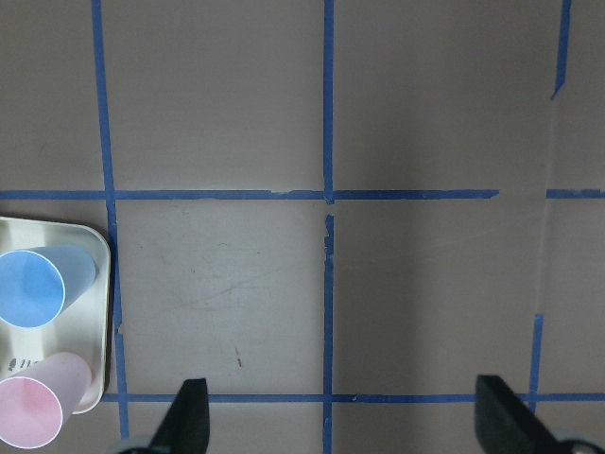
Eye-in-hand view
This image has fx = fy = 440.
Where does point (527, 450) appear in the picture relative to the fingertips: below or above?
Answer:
Point (527, 450) appears below the fingertips in the picture.
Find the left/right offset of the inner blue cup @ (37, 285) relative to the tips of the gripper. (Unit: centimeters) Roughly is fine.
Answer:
Around 30 centimeters to the left.
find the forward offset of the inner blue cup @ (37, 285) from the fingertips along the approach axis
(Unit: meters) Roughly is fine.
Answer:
0.30 meters forward.
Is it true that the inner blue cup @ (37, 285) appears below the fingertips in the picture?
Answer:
No.
